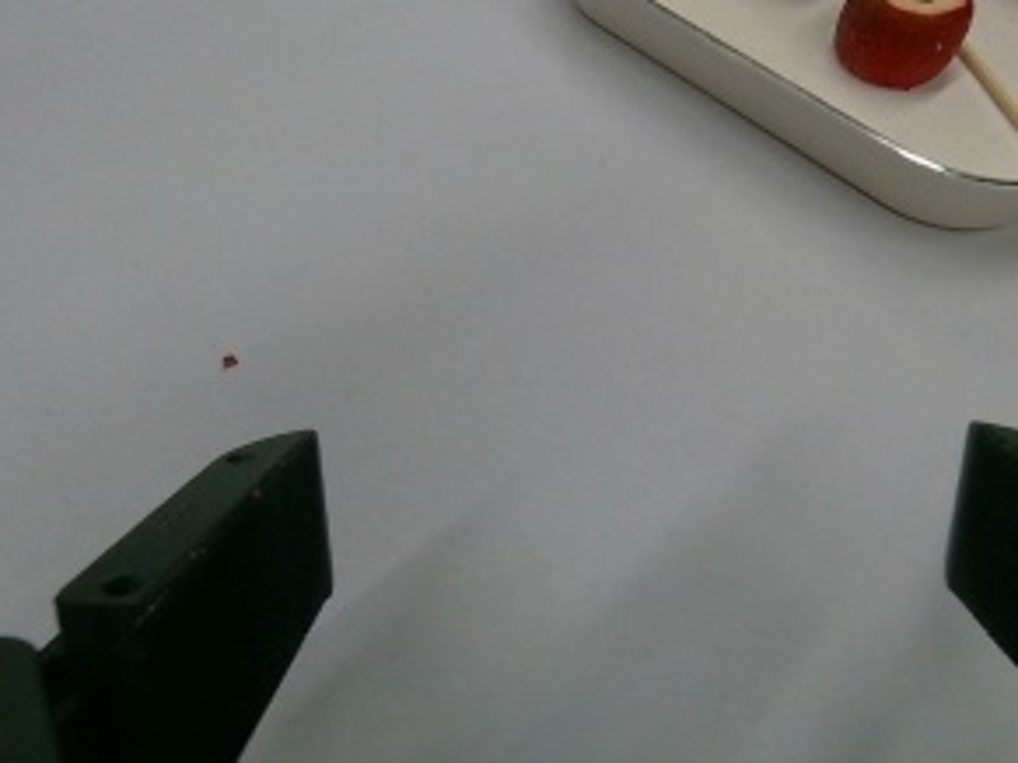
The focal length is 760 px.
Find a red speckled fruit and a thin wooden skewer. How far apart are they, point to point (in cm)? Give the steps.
Red speckled fruit: pixel (897, 43), depth ≈ 17.3 cm
Thin wooden skewer: pixel (974, 61), depth ≈ 19.1 cm
Offset across the image ≈ 2.8 cm
Depth offset = 19.1 - 17.3 = 1.8 cm
Distance = √(offset across the image² + depth offset²) = √(2.8² + 1.8²) = 3.3 cm
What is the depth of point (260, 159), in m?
0.171
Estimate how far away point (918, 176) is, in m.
0.150
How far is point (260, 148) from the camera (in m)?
0.173
